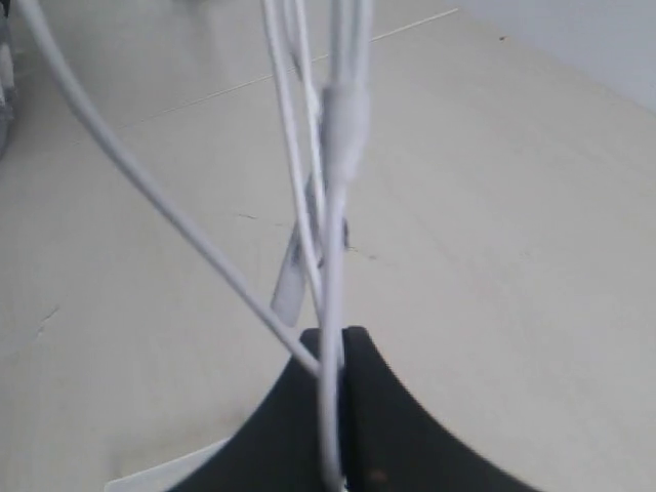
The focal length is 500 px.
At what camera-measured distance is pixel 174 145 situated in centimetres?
61.0

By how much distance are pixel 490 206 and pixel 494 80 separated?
21.3 cm

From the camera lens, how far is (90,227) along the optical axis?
527 mm

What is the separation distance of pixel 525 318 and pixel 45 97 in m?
0.720

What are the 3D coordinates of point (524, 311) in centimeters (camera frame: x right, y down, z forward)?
(14.9, 6.4, 38.3)

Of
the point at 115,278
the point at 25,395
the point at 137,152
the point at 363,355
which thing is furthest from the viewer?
the point at 137,152

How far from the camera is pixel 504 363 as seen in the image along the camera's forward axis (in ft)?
1.173

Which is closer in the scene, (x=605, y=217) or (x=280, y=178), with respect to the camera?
(x=605, y=217)

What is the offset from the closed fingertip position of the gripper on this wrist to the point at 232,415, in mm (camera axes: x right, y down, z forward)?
(-68, 100, 240)

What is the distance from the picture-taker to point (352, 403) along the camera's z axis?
0.087m

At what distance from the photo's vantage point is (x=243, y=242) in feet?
1.566

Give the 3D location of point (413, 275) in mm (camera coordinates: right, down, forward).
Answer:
(73, 41, 421)

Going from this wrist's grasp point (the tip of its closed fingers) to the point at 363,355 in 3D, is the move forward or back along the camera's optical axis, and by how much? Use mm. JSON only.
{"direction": "back", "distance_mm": 19}

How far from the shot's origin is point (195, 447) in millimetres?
347

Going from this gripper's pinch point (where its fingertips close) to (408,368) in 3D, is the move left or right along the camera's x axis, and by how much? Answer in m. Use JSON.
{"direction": "right", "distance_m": 0.058}

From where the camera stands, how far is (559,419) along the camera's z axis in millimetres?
326

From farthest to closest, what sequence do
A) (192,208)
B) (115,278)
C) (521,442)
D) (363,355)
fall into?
(192,208) → (115,278) → (521,442) → (363,355)

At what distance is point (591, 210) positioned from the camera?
442mm

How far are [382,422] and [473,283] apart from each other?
0.347 m

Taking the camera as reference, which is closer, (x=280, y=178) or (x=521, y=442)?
(x=521, y=442)

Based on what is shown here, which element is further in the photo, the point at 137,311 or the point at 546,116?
the point at 546,116

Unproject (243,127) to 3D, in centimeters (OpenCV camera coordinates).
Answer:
(-10.0, -12.0, 61.3)

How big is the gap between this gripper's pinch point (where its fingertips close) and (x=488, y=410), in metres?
0.256

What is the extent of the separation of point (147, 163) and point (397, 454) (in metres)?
0.577

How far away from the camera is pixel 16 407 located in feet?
1.284

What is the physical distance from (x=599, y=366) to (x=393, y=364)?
0.454 feet

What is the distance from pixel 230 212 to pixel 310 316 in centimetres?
15.1
